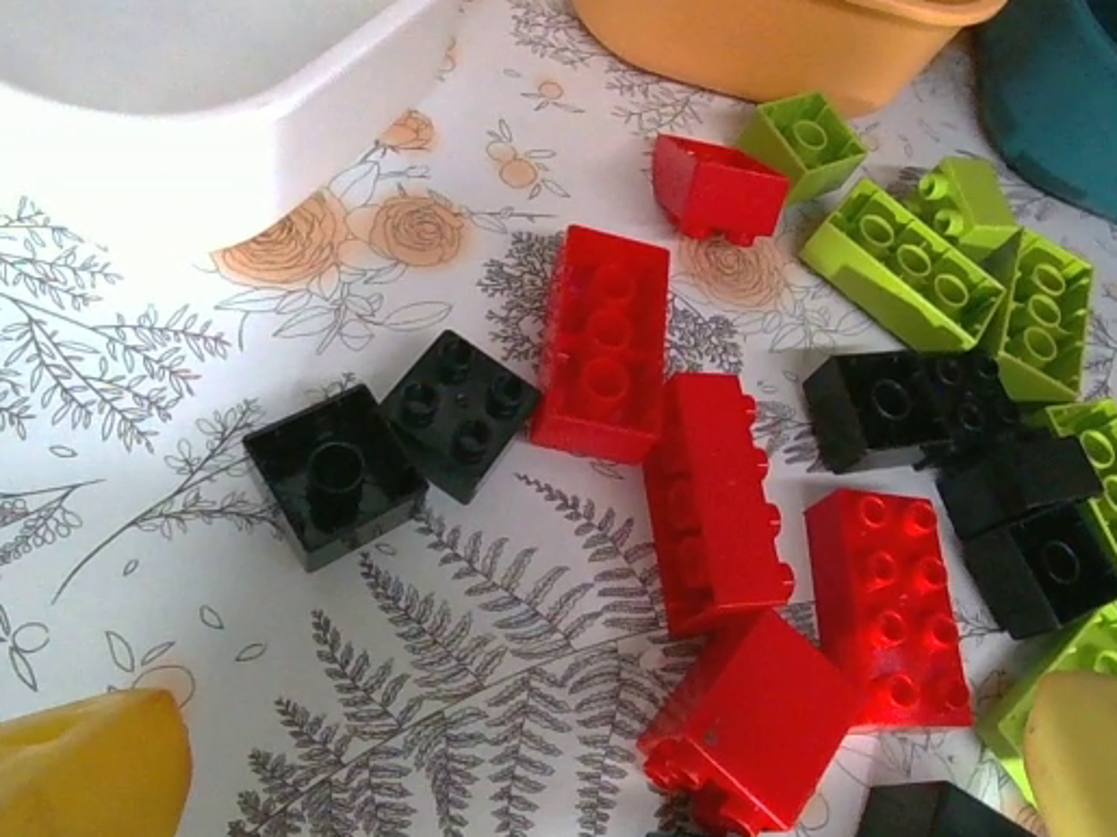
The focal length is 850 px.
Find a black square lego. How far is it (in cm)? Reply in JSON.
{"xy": [458, 404], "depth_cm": 21.7}
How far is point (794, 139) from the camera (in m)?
0.294
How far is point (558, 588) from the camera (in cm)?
22.2
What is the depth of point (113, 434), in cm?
20.6
